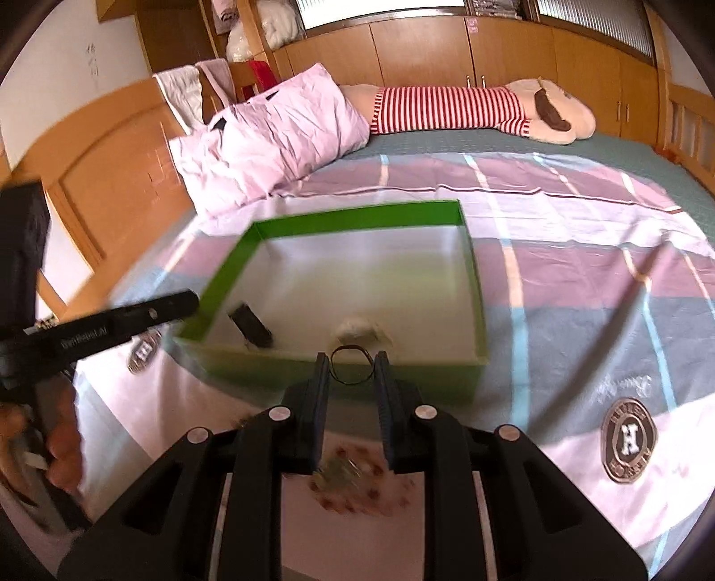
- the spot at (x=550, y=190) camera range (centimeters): 39.4
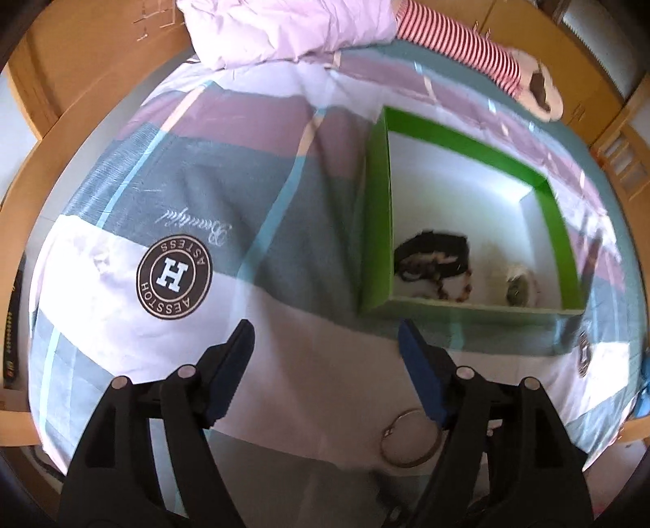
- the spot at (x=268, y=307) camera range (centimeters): 19.6
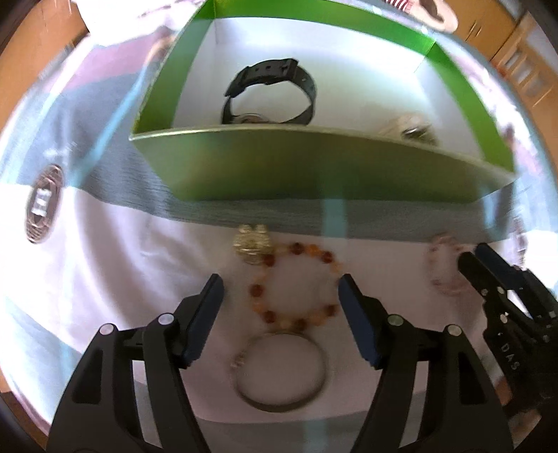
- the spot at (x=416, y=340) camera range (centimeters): 5.9
